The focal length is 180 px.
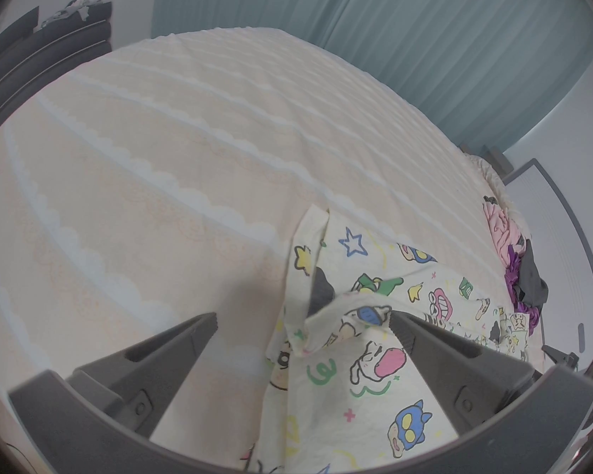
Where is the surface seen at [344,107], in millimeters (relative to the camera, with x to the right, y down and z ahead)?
(95, -258, 309)

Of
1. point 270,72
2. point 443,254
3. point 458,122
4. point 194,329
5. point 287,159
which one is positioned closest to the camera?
point 194,329

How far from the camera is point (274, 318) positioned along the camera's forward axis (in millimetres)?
109

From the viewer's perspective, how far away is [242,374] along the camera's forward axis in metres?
0.088

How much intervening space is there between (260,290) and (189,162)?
11.8cm

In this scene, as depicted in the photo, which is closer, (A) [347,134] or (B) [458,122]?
(A) [347,134]

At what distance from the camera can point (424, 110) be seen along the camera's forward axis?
99.4cm

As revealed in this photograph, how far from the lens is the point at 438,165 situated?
0.405 meters

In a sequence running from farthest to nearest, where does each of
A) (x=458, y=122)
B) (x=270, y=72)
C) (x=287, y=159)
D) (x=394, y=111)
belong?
1. (x=458, y=122)
2. (x=394, y=111)
3. (x=270, y=72)
4. (x=287, y=159)

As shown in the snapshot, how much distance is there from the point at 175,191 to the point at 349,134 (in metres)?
0.254

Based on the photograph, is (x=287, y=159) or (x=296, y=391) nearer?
(x=296, y=391)

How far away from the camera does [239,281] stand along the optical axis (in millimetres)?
112

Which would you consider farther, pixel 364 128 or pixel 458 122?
pixel 458 122

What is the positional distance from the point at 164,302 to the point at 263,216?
8.8 centimetres

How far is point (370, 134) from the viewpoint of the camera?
29.0cm

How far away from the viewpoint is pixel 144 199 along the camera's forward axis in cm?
10.7

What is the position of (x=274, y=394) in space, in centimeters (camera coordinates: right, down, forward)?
(-1.3, 8.7, 8.3)

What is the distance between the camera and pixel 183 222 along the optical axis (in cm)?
11.3

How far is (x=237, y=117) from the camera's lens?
17.9cm

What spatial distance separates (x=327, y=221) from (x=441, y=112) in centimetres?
159.9

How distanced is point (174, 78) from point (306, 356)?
0.354 meters

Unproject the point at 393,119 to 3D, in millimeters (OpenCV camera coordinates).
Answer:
(271, -326, 416)

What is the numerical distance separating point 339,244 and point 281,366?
0.099 metres
